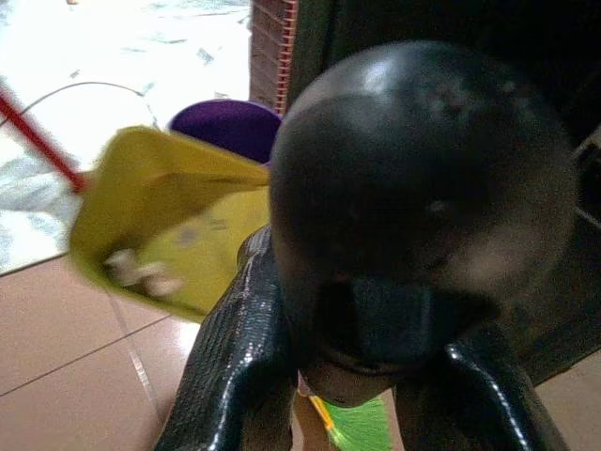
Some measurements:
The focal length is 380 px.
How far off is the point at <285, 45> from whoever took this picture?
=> Looks like 95.4 cm.
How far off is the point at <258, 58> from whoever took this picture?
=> Looks like 108.5 cm.
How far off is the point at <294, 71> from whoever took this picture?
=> Looks like 96.9 cm.
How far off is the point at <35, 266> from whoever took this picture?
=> Looks like 91.0 cm.
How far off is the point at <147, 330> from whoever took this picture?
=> Looks like 85.9 cm.
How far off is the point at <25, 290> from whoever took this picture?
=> Looks like 87.2 cm.
